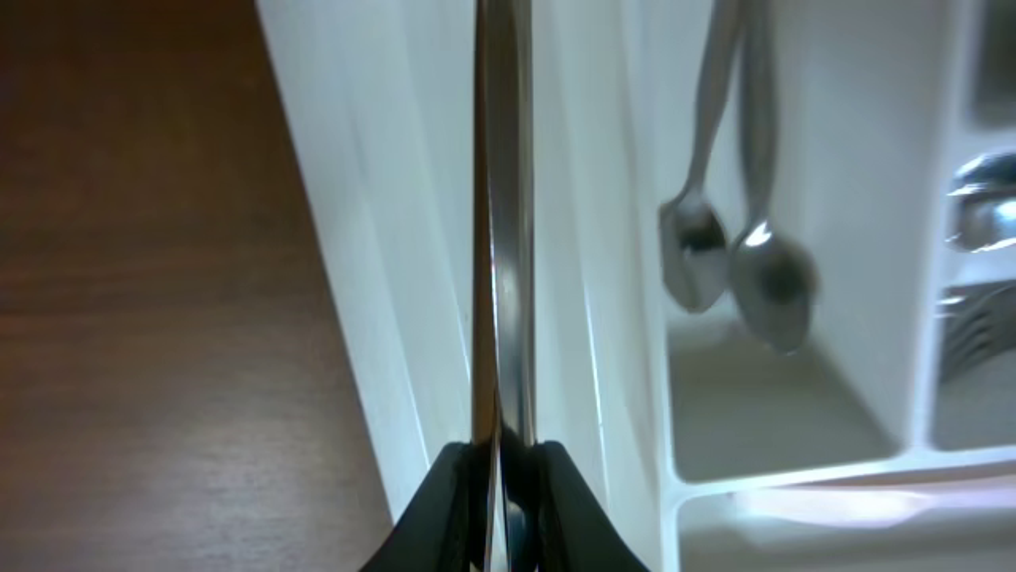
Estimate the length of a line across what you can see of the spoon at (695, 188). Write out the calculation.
Actual span ~ 9.1 cm
Endpoints: (688, 310), (703, 53)
Span in the image = sqrt((703 - 688)**2 + (310 - 53)**2) = 257 px
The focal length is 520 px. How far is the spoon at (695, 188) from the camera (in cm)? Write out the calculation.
Depth = focal length * actual span / span in the image = 520 * 9.1 / 257 = 18.4 cm
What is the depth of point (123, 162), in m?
0.190
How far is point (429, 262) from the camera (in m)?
0.199
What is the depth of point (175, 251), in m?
0.200
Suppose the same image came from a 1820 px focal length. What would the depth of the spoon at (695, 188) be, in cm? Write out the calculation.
Depth = focal length * actual span / span in the image = 1820 * 9.1 / 257 = 64.4 cm
